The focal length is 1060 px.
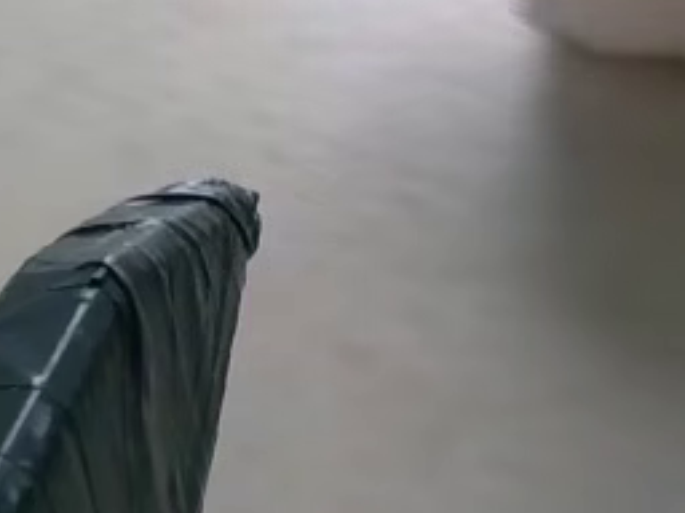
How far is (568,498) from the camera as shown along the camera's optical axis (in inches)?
4.16

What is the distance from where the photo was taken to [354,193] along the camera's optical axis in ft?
0.444

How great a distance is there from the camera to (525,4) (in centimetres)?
13.8

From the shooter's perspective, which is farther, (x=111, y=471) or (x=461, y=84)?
(x=461, y=84)

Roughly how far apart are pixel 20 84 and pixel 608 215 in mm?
93

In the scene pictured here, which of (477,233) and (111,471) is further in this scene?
(477,233)

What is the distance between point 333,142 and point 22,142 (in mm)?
47

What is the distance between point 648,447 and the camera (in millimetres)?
106

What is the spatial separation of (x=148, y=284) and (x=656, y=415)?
0.184ft

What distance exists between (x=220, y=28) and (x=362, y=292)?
0.057 metres

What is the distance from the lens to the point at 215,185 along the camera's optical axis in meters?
0.099

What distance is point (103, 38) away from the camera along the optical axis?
0.168 meters

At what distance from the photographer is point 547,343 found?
116mm

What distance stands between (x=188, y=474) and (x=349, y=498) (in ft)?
0.097

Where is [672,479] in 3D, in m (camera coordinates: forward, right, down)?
(0.103, 0.032, 0.022)

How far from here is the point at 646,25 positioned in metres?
0.127

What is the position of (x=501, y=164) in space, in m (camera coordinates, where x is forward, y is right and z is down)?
(0.132, 0.020, -0.011)

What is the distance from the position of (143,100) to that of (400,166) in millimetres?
43

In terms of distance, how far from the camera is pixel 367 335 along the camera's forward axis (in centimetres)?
12.3

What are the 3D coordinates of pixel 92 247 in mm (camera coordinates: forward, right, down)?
(80, -18, -1)
